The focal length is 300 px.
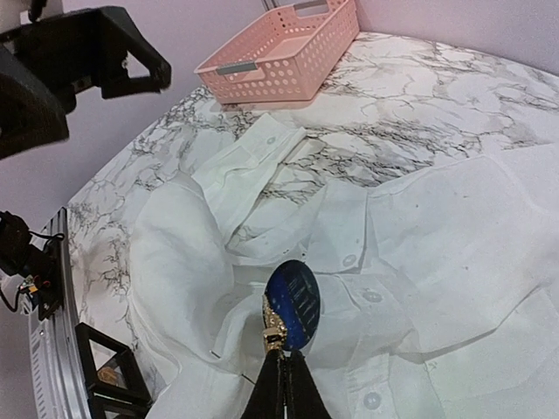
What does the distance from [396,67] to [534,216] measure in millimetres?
307

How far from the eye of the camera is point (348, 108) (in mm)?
375

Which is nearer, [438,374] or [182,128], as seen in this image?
[438,374]

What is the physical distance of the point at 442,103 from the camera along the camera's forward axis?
319mm

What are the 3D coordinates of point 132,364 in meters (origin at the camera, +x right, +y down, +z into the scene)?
(-0.147, 0.155, 0.242)

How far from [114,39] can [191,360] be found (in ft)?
0.65

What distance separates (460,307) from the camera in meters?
0.18

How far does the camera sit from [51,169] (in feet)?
1.78

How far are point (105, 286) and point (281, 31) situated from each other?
0.62 metres

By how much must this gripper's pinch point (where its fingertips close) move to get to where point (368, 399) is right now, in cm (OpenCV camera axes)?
(5.6, 7.3, 6.9)

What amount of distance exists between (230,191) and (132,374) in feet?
0.75

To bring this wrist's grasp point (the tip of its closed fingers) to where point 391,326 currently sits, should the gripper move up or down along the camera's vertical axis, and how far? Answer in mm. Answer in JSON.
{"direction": "down", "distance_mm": 31}

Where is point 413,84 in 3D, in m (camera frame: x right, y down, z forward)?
(0.184, -0.172, 0.361)

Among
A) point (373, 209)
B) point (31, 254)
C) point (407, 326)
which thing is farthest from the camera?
point (31, 254)

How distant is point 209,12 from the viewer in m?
0.59

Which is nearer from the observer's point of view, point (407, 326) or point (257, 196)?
point (407, 326)

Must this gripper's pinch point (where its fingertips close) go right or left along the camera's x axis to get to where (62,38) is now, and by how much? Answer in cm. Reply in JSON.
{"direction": "left", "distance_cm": 13.7}

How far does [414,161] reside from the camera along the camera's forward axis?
283 millimetres

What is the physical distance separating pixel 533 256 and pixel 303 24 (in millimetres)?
615

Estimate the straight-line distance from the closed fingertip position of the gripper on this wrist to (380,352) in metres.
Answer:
0.12

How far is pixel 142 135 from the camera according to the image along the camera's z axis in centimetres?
58.4

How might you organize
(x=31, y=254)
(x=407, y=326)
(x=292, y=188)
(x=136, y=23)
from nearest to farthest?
(x=407, y=326) → (x=292, y=188) → (x=31, y=254) → (x=136, y=23)

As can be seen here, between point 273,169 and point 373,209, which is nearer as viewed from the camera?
point 373,209

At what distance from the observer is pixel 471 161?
0.829 feet

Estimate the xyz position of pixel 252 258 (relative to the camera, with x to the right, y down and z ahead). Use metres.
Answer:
(-0.026, 0.047, 0.276)

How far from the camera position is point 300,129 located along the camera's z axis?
0.35 metres

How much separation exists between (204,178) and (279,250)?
164 mm
